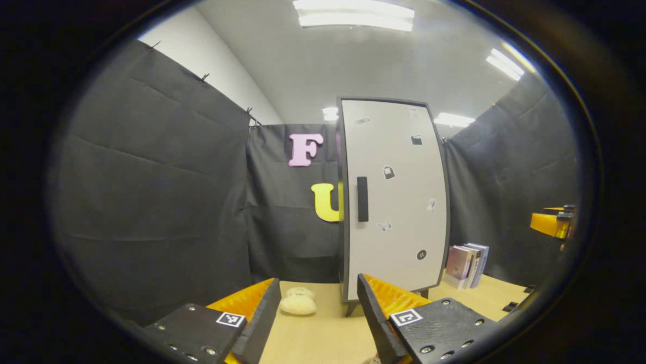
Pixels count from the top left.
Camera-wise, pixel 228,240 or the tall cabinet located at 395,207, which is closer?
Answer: the tall cabinet located at 395,207
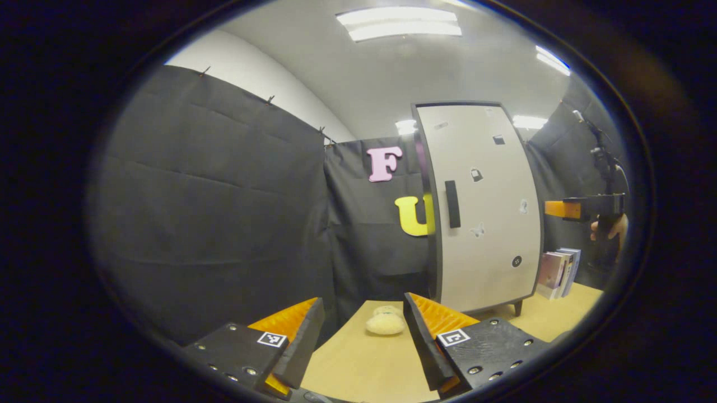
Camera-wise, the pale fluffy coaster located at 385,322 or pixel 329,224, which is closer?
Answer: the pale fluffy coaster located at 385,322
